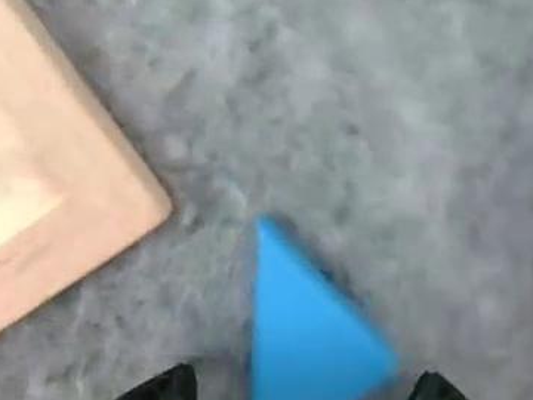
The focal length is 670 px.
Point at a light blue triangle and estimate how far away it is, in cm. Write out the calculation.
Location: (307, 345)
Opposite edges: (251, 344), (391, 347)
Size in the image = sqrt((391 - 251)**2 + (347 - 344)**2) = 140 px
Actual size ~ 2.5 cm
Depth = focal length * actual size / size in the image = 670 * 2.5 / 140 = 12.0 cm
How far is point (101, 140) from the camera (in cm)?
9.7
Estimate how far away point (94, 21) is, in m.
0.10
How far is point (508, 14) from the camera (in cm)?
10.2
